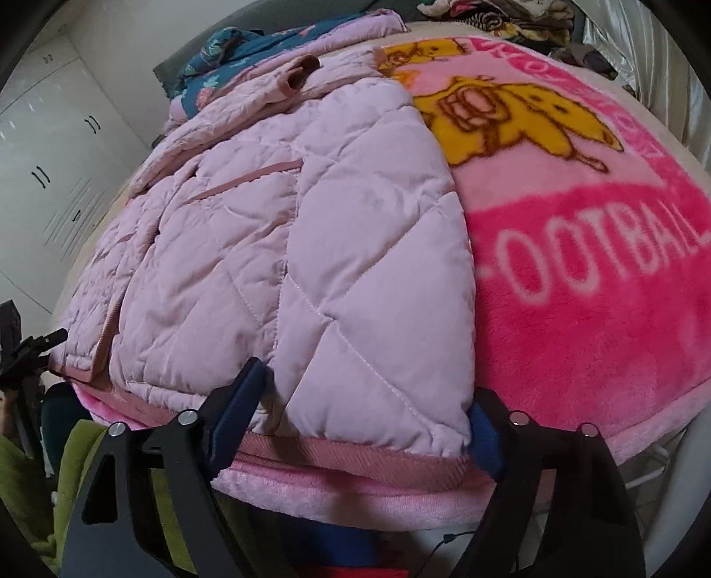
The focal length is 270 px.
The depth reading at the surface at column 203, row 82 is 96 centimeters.
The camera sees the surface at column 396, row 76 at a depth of 31 centimeters.
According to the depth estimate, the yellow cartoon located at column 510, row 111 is 16 centimeters from the camera.
